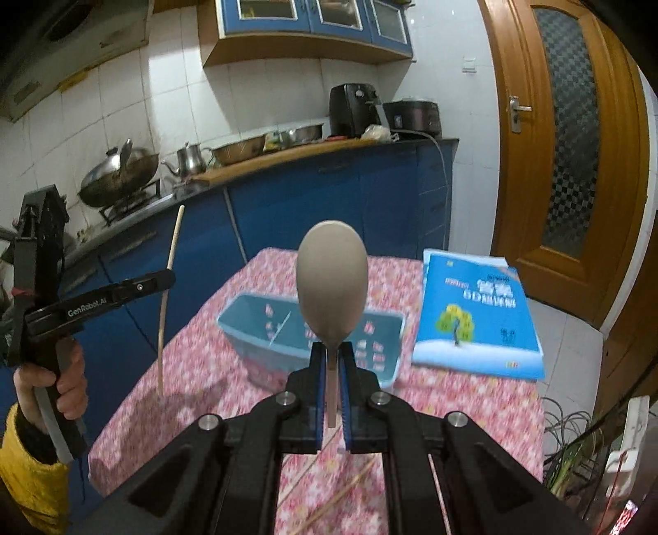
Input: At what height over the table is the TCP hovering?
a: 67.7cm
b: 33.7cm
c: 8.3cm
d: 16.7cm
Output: d
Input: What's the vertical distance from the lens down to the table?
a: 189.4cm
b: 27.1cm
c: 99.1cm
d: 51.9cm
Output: b
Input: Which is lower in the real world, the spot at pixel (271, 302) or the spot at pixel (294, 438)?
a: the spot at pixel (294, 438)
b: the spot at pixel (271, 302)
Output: b
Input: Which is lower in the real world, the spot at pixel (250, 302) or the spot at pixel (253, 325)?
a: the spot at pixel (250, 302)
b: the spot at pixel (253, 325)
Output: b
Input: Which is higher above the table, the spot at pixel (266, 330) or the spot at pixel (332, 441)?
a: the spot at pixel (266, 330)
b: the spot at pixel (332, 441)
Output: a
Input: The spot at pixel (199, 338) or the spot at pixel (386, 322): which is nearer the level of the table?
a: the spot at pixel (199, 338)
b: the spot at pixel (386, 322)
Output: a
